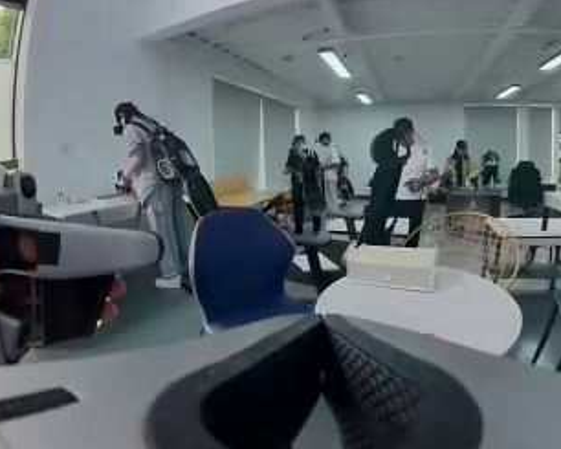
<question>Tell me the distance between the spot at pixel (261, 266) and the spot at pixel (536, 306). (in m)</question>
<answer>2.028 m</answer>
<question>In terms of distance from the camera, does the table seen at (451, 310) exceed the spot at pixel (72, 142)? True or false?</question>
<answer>False</answer>
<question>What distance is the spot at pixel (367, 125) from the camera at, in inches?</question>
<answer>189.2 in</answer>
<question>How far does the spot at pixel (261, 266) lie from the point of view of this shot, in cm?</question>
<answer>115.4 cm</answer>
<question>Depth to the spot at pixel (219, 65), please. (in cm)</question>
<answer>365.5 cm</answer>
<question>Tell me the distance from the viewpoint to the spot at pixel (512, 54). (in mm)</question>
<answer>2721 mm</answer>
